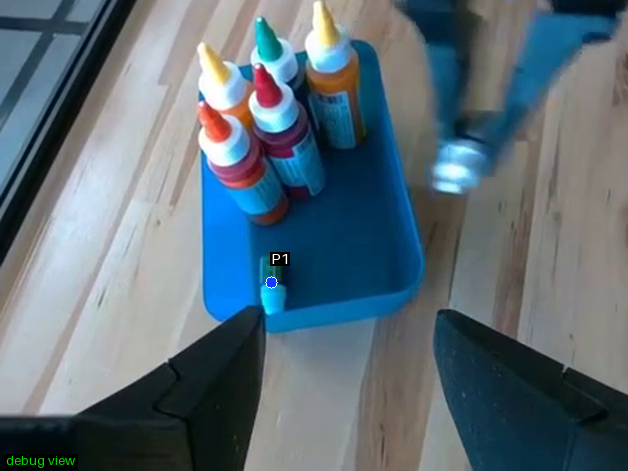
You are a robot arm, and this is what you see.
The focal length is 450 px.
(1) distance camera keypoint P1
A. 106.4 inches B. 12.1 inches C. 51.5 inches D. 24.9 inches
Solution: B. 12.1 inches
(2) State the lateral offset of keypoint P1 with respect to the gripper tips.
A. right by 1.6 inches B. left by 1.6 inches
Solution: B. left by 1.6 inches
